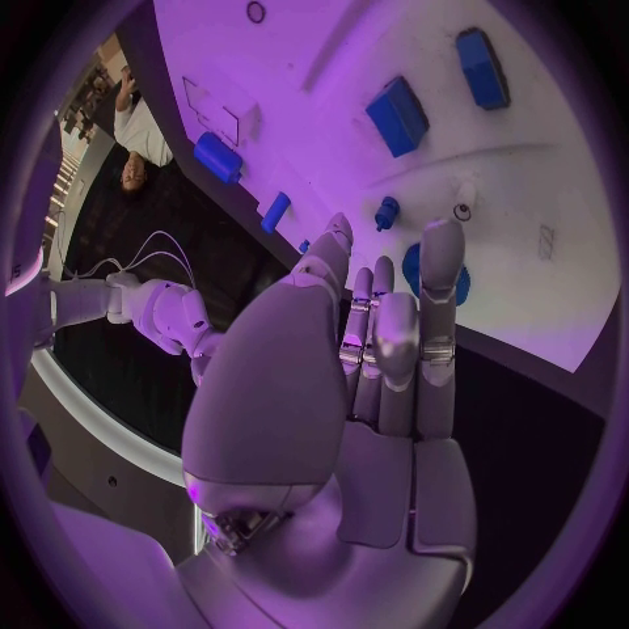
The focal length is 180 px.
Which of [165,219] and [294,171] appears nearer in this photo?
[294,171]

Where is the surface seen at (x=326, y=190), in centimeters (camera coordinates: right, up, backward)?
(0.9, 9.5, -15.2)

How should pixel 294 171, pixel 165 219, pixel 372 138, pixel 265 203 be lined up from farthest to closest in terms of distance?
pixel 165 219 → pixel 265 203 → pixel 294 171 → pixel 372 138

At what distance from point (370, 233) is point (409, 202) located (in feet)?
0.198

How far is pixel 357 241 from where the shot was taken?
0.624 feet

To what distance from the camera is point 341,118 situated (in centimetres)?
7.7

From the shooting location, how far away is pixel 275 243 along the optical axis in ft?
1.824

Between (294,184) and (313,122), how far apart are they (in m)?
0.075

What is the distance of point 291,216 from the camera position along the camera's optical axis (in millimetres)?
224

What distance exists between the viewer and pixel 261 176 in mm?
199

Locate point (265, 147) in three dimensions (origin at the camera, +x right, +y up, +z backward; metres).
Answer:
(-0.053, 0.137, -0.146)

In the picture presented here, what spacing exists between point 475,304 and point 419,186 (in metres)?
0.114

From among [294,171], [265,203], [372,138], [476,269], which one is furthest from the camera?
[265,203]

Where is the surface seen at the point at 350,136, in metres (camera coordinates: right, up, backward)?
(0.020, 0.085, -0.085)

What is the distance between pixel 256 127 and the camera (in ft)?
0.412

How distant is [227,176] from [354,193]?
0.162 meters

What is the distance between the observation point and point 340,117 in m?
0.077

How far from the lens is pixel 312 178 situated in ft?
0.491

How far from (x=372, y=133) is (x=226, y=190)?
0.446 meters

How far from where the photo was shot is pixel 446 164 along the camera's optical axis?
0.065 m

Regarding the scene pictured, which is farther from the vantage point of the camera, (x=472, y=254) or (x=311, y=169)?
(x=311, y=169)

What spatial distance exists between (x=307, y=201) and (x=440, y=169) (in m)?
0.135

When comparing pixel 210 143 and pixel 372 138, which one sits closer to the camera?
pixel 372 138
